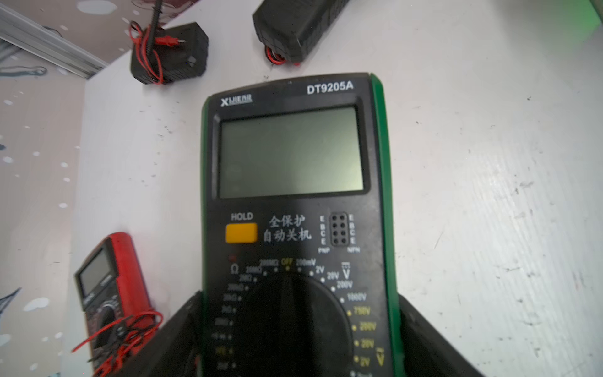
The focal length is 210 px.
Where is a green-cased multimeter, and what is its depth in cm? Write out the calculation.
Location: (293, 195)
Edges: (203, 225), (389, 225)
Span in the image = 389 - 203 = 186 px
Real span: about 7.5 cm
Depth = focal length * real span / span in the image = 210 * 7.5 / 186 = 8.5 cm
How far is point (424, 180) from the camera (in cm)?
17.9
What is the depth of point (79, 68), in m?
0.477
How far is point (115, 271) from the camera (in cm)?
27.3
